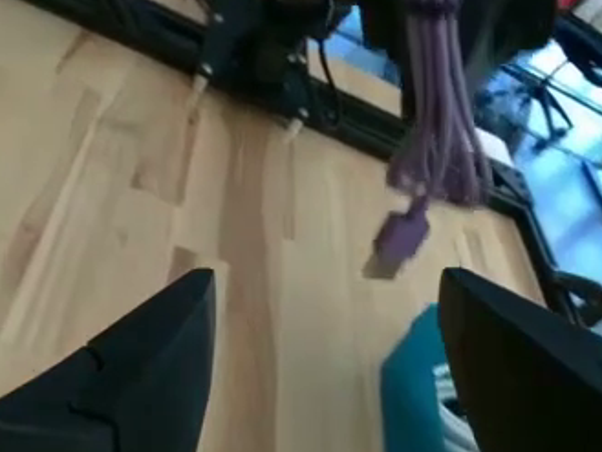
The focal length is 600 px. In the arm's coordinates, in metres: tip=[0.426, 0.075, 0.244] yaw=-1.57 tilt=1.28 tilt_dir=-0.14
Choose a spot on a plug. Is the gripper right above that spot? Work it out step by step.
Plug: pixel (401, 235)
Where the gripper would land: below the image
Gap right in the image ≈ 0.053 m
Gap up in the image ≈ 0.076 m
Image right, in the arm's axes = (cos(yaw), sin(yaw)) = (cos(-1.57), sin(-1.57)) = (0.001, -1.000)
Image up, in the arm's axes = (-sin(yaw), cos(yaw)) = (1.000, 0.001)
Move = gap right · image right + gap up · image up = 0.053 · (0.001, -1.000) + 0.076 · (1.000, 0.001) = (0.076, -0.053) m
New position = tip + move = (0.426, 0.075) + (0.076, -0.053) = (0.502, 0.022) m
Distance to move = √(0.076² + (-0.053)²) = 0.093 m
Lined up (within 0.02 m)? 0.093 ≥ 0.02, so no
